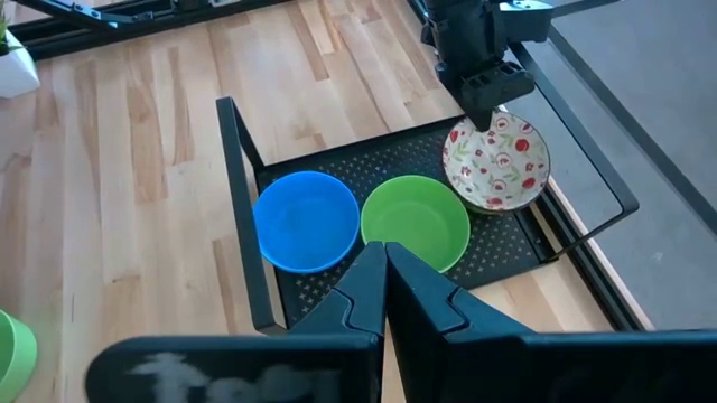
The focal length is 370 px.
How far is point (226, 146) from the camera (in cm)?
32.9
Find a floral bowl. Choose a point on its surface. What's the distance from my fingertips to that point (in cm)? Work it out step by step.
Where the fingertips would meet: at (392, 262), depth ≈ 10.9 cm
Floral bowl: at (500, 162), depth ≈ 43.9 cm
Forward = object depth − fingertip depth = 43.9 − 10.9 = 33.0 cm
Right of the fingertips ≈ 16.2 cm
Down from the fingertips ≈ -6.3 cm
Straight-line distance = √(forward² + right² + down²) = √(33.0² + 16.2² + (-6.3)²) = 37.3 cm
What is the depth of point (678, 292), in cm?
124.0
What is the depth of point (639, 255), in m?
1.30
